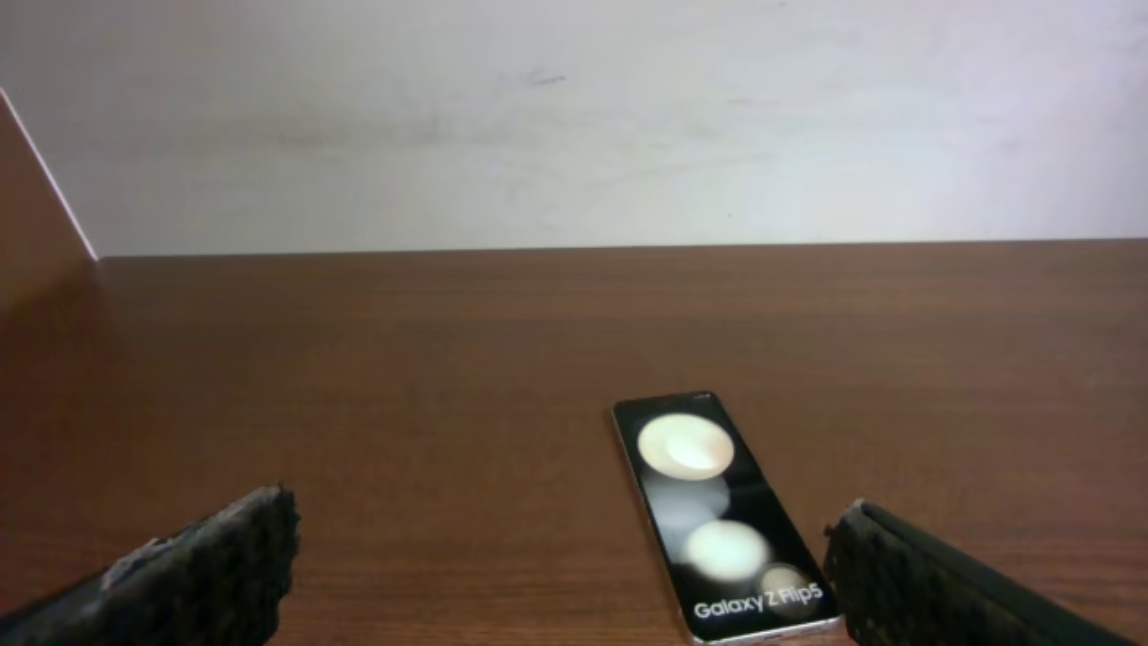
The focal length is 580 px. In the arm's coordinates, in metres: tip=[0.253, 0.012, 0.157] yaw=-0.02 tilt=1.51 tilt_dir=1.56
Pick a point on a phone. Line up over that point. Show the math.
Phone: at (750, 585)
Spot straight below the gripper: below the image
Error right in the image ≈ 0.073 m
Error up in the image ≈ 0.104 m
Image right, in the arm's axes = (cos(yaw), sin(yaw)) = (cos(-0.02), sin(-0.02)) = (1.000, -0.020)
Image up, in the arm's axes = (-sin(yaw), cos(yaw)) = (0.020, 1.000)
Move = error right × image right + error up × image up = 0.073 × (1.000, -0.020) + 0.104 × (0.020, 1.000) = (0.075, 0.103) m
Target = tip + move = (0.253, 0.012) + (0.075, 0.103) = (0.328, 0.115) m
Length of the move = √(0.075² + 0.103²) = 0.127 m
Lined up already (within 0.02 m)? 0.127 ≥ 0.02, so no
